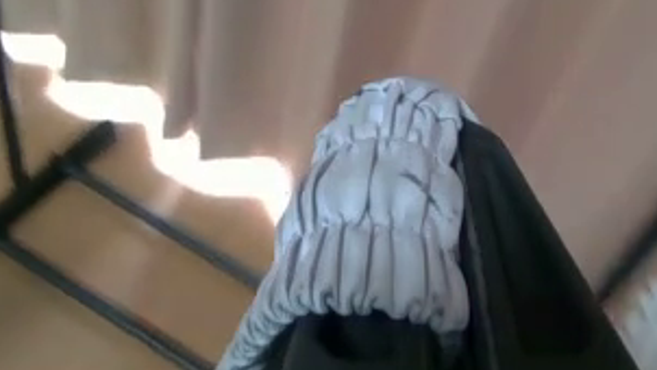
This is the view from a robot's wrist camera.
Query: Compute the depth of the spot at 212,240 in camera coordinates.
A) 60.0 cm B) 101.1 cm C) 170.4 cm D) 35.6 cm
Result: B
Query: Could you work out the distance between the spot at 268,210 and the spot at 238,253?
A) 26.4 cm B) 5.0 cm C) 15.2 cm D) 8.7 cm
Result: D
Query: For this image, is the spot at 175,177 less than 60 cm away from the camera?
A) Yes B) No
Result: B
Query: Given the spot at 627,131 and the spot at 238,253, return the one closer to the camera.
A) the spot at 238,253 B) the spot at 627,131
Result: B
Query: Give me the depth of the spot at 166,120.
A) 180.0 cm B) 110.5 cm
Result: B
Query: Tell me the distance from the camera to the spot at 268,210.
A) 60.7 cm B) 105.5 cm C) 183.3 cm
Result: B
Query: How far does the camera sit from the spot at 631,188?
A) 155.0 cm B) 86.6 cm C) 48.4 cm D) 27.0 cm
Result: B
Query: How long would a straight line from the spot at 212,240 to the spot at 175,177 be?
A) 57.4 cm B) 33.9 cm C) 20.0 cm D) 11.8 cm
Result: D
